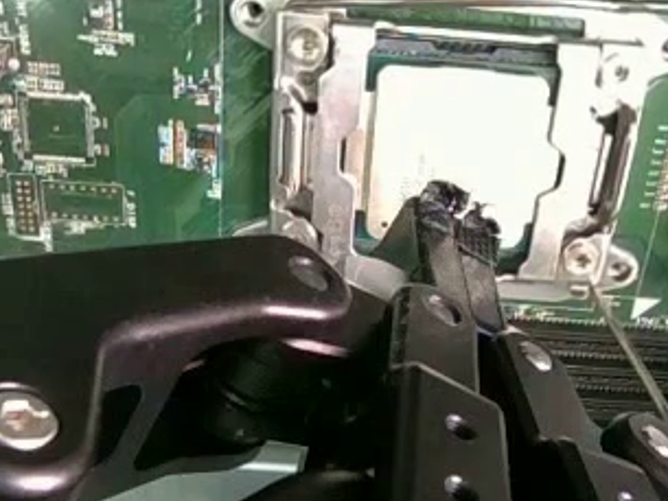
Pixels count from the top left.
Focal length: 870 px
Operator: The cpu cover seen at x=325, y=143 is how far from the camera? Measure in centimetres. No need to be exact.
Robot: 20cm, roughly.
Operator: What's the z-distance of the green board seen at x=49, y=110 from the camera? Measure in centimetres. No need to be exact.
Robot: Estimated at 21cm.
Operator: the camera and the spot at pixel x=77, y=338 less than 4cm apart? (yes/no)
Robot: No
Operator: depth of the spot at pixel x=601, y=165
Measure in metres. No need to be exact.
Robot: Looks like 0.20m.
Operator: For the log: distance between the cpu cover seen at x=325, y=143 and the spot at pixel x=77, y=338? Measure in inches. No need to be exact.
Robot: Somewhere around 5in.
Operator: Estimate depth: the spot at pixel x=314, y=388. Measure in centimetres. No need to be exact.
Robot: The camera is 11cm from the spot at pixel x=314, y=388.
